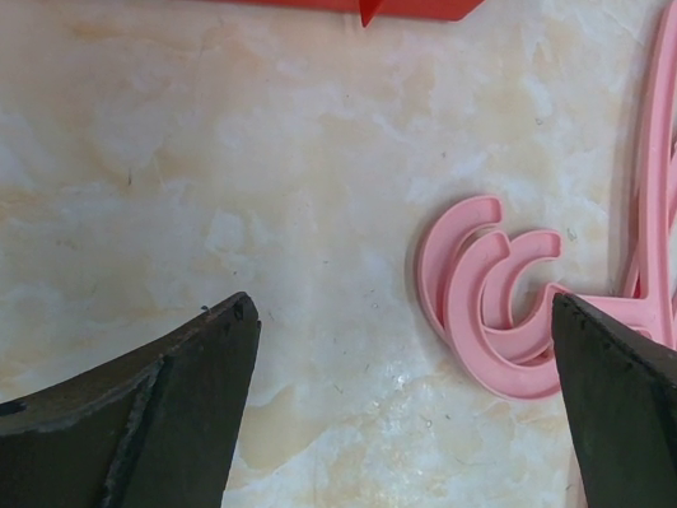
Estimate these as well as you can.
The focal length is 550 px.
Prompt: Estimate the distance from the camera to the spot at pixel column 474, row 250. Answer in cm. Leave out the unit.
Response: 24.5

Prompt: Please report the distance between the lens and the spot at pixel column 624, row 297. Answer in cm. Leave out the unit.
Response: 27.9

Prompt: What's the camera's distance to the spot at pixel column 439, row 387 (cm)? Leave out the unit.
Response: 24.4

Prompt: How far is the spot at pixel column 204, row 484 from where the picture was taken (cm)? Leave out the unit.
Response: 11.4

